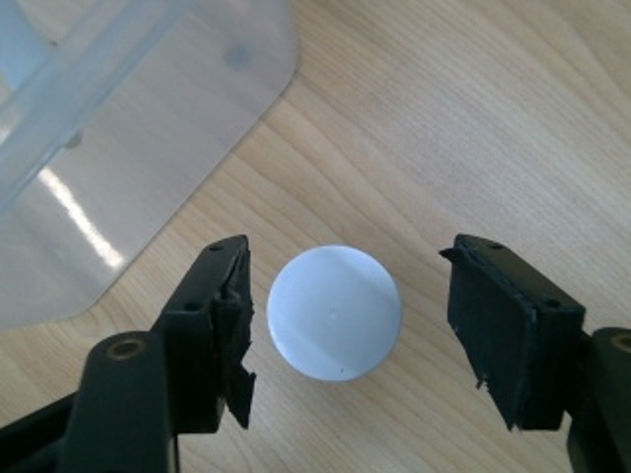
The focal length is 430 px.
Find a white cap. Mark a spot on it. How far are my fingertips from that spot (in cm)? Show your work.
Where the fingertips would meet: at (348, 261), depth ≈ 11.2 cm
White cap: at (336, 312), depth ≈ 12.5 cm
Ahead = object depth - fingertip depth = 12.5 - 11.2 = 1.3 cm
Right of the fingertips ≈ -0.3 cm
Down from the fingertips ≈ 1.5 cm
Total distance = √(ahead² + right² + down²) = √(1.3² + (-0.3)² + 1.5²) = 2.0 cm
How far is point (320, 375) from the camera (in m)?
0.12
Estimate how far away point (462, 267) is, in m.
0.09
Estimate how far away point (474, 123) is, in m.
0.18
